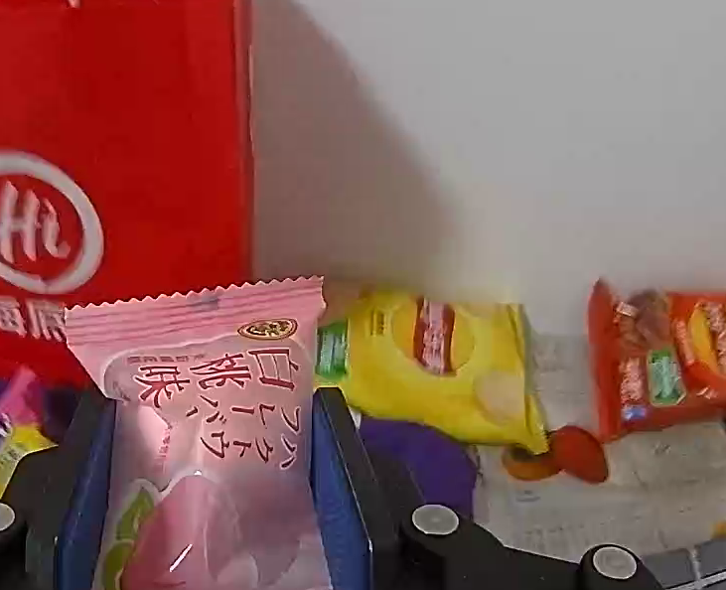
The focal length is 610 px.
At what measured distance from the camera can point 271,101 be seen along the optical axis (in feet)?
1.158

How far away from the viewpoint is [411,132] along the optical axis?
378 mm

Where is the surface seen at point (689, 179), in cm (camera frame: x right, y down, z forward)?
(25.9, -8.1, 42.2)

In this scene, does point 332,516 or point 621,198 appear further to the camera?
point 621,198

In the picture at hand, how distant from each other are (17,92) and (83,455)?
208 mm

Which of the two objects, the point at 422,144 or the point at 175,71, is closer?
the point at 175,71

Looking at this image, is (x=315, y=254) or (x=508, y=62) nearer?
(x=508, y=62)

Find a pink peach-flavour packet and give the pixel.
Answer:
(213, 466)

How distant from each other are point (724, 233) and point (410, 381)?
12.23 inches

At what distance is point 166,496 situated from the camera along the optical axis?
10.0cm

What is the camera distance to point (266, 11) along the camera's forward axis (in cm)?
31.8

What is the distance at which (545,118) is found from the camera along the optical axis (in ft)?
1.249

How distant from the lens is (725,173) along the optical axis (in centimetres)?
42.1

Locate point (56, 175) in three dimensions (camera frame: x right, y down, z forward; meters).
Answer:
(-0.141, -0.055, 0.254)

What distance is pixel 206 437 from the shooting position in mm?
106

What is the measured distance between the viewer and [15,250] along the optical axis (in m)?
0.280

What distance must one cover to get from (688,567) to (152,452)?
357 millimetres

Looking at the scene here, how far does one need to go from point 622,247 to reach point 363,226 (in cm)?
21.1
